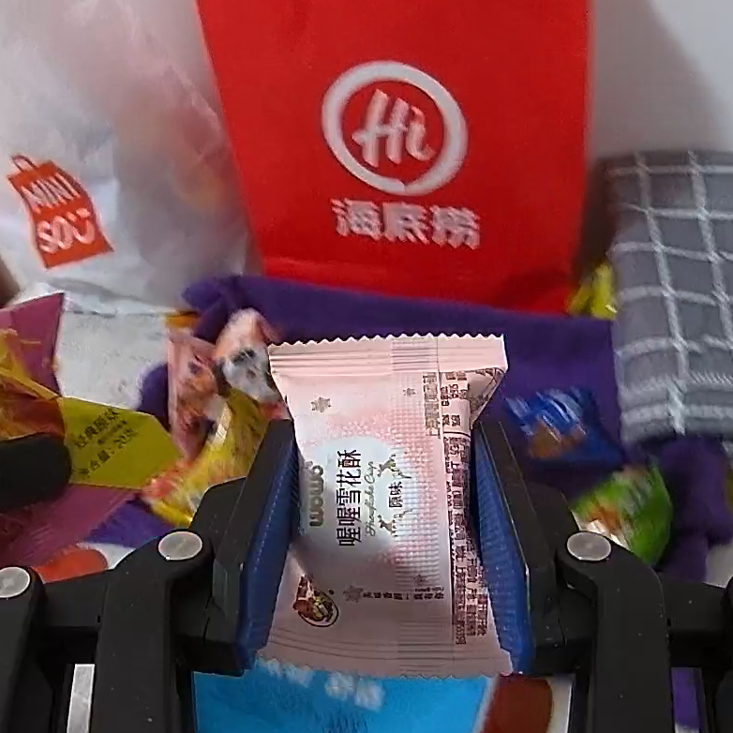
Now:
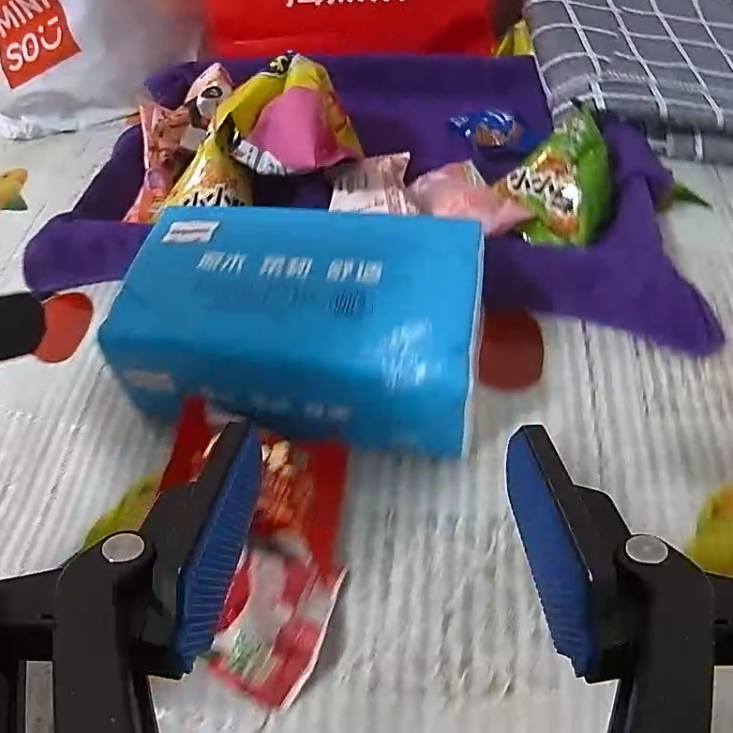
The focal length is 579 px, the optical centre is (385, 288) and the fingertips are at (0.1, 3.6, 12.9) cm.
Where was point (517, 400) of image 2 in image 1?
out of view
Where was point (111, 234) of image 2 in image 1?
[127, 519]
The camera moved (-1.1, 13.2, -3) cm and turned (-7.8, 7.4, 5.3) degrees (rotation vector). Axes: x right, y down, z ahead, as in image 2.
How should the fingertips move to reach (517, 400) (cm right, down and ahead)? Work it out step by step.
Match in image 1: out of view, so can't triangulate
Depth ≈ 24.9 cm
Right of the camera ≈ 5.9 cm
Down from the camera ≈ 5.0 cm
From the fingertips = (right, down, depth) - fingertips = (5.9, 5.0, 24.9) - (0.1, 3.6, 12.9) = (5.8, 1.4, 12.0) cm
Between the fingers? no
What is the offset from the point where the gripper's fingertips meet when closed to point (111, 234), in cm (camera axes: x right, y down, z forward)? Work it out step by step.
Match in image 1: (127, 519)
Lens distortion: too large to triangulate
Depth ≈ 29.7 cm
Right of the camera ≈ -15.3 cm
Down from the camera ≈ -3.0 cm
From the fingertips = (right, down, depth) - fingertips = (-15.3, -3.0, 29.7) - (0.1, 3.6, 12.9) = (-15.4, -6.6, 16.8) cm
Between the fingers? no
